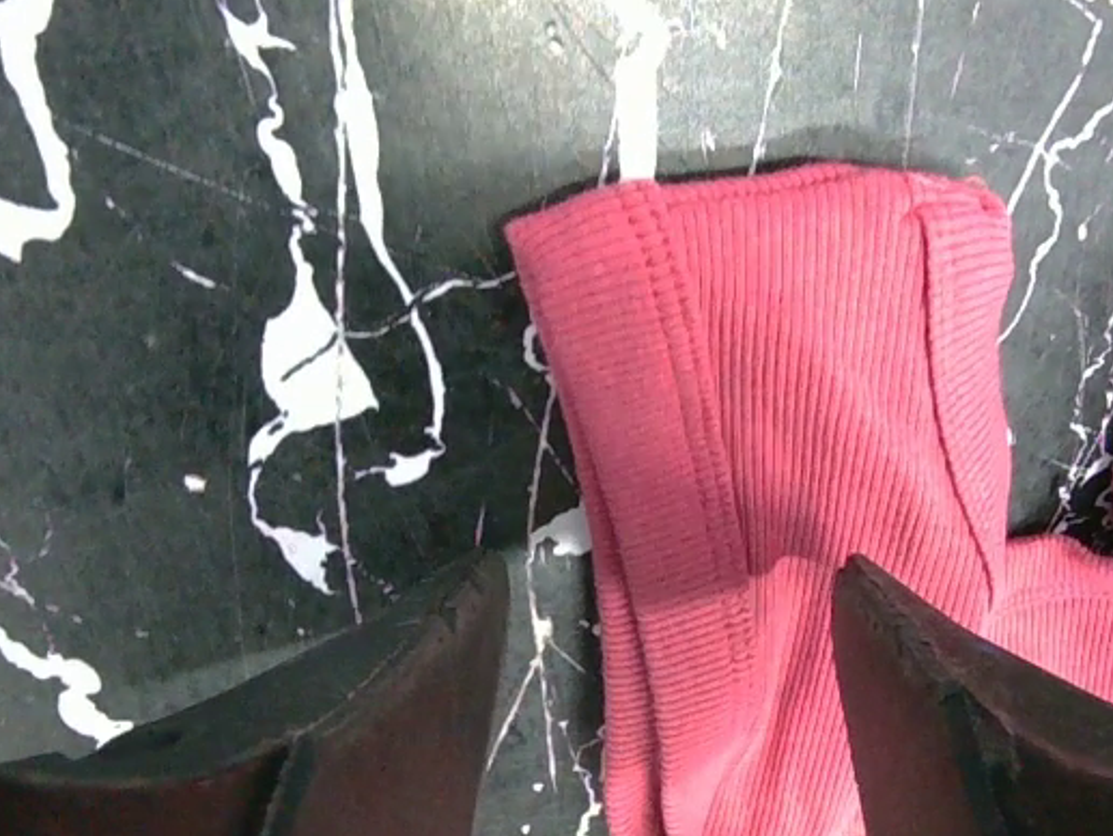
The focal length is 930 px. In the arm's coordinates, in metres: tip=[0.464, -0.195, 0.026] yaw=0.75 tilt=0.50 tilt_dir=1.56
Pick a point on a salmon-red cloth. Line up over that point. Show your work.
Salmon-red cloth: at (769, 309)
Where the gripper would land: (666, 563)
Error right in the image ≈ 0.015 m
Error up in the image ≈ 0.042 m
Image right, in the arm's axes = (cos(yaw), sin(yaw)) = (cos(0.75), sin(0.75)) = (0.732, 0.682)
Image up, in the arm's axes = (-sin(yaw), cos(yaw)) = (-0.682, 0.732)
Move = error right × image right + error up × image up = 0.015 × (0.732, 0.682) + 0.042 × (-0.682, 0.732) = (-0.018, 0.041) m
Goal = tip + move = (0.464, -0.195) + (-0.018, 0.041) = (0.446, -0.154) m
Distance to move = √((-0.018)² + 0.041²) = 0.045 m
Lined up before the move (within 0.02 m)? 0.045 ≥ 0.02, so no
